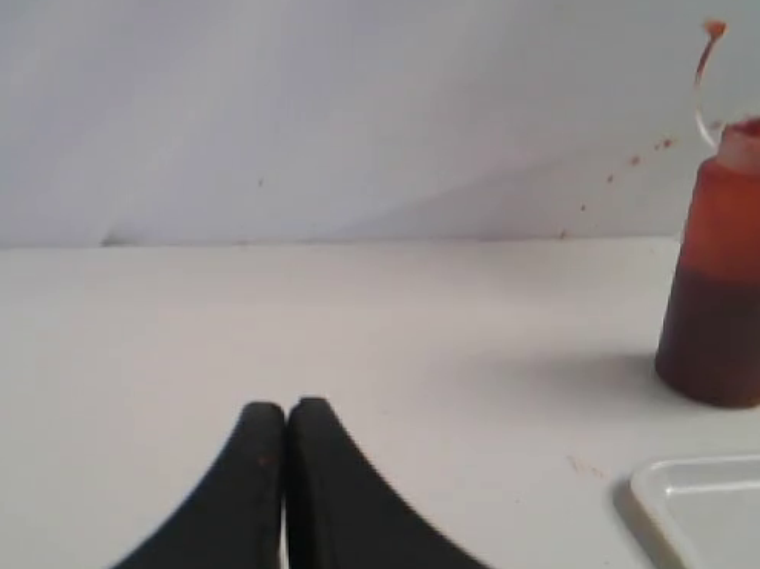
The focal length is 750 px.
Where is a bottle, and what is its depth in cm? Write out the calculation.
Pixel: (717, 304)
Edges: (713, 155), (713, 405)
Apparent size = 405 - 155 = 250 px
True size ≈ 15.2 cm
Depth = focal length · true size / apparent size = 750 · 15.2 / 250 = 45.6 cm
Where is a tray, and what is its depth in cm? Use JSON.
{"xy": [711, 531], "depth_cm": 37.5}
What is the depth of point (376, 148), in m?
0.666
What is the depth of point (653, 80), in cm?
63.9
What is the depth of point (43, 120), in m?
0.653
